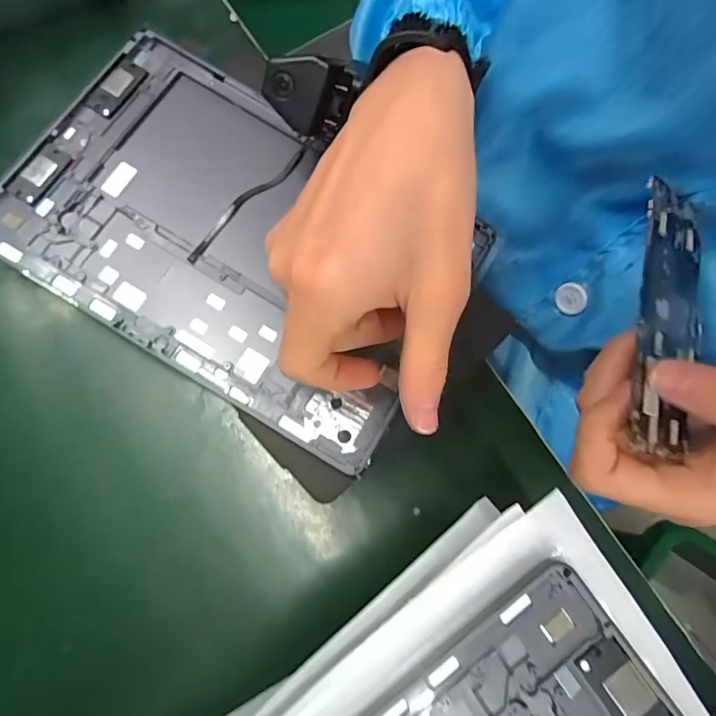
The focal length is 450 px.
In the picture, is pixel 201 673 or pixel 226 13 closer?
pixel 201 673

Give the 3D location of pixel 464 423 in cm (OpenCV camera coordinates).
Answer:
(6.9, 4.3, 30.0)

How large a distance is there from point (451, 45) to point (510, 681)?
0.873 ft

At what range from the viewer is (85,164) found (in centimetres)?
26.2

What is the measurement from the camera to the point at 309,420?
24.6cm

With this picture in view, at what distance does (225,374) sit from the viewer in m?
0.246

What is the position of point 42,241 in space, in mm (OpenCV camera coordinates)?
(-177, -65, 249)

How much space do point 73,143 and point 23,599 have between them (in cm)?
26.8

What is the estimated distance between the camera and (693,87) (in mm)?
185

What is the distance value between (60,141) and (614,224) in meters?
0.322

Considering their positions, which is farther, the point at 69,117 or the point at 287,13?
the point at 287,13

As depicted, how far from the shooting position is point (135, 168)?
267mm

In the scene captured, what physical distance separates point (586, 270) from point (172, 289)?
244mm

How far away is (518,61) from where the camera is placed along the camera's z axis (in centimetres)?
21.8

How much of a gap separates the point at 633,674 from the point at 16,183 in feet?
1.240

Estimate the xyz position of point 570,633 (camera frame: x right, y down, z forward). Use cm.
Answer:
(8.4, 10.9, 18.0)

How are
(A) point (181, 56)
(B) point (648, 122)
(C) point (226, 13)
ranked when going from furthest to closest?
1. (C) point (226, 13)
2. (A) point (181, 56)
3. (B) point (648, 122)

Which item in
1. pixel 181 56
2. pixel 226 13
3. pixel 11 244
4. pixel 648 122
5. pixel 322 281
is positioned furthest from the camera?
pixel 226 13

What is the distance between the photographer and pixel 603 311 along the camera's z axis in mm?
273

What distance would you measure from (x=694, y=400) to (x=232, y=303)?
224 mm

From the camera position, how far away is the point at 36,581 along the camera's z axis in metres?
0.264

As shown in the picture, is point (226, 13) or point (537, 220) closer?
point (537, 220)

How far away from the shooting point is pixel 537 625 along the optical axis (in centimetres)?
18.1
